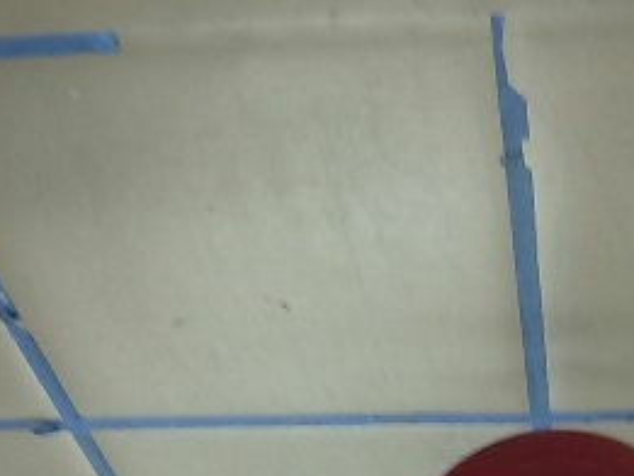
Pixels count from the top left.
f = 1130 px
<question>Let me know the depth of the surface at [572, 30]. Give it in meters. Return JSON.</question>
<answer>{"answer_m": 0.377}</answer>
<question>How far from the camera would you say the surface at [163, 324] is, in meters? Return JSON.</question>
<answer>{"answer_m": 0.533}</answer>
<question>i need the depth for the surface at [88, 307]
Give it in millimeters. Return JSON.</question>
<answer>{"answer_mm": 530}</answer>
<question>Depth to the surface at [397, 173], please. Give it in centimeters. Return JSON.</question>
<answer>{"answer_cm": 44.0}</answer>
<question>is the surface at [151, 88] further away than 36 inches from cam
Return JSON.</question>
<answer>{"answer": false}</answer>
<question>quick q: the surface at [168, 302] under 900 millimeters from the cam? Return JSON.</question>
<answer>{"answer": true}</answer>
